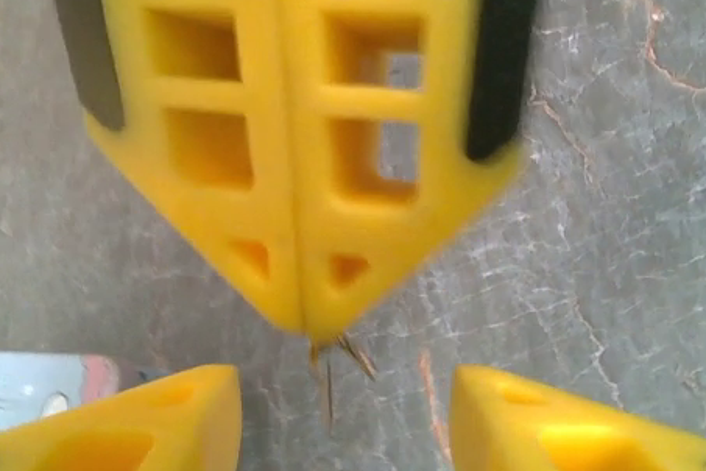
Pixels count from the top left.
**Question:** Could you work out how far sideways the hand has to go to line up with the key seen at 328,370 in metres?
**Answer:** left 0.008

**Question:** how far ahead of the gripper tips is the key seen at 328,370 along its axis
Give it in metres. Digits only.
**Answer:** 0.185

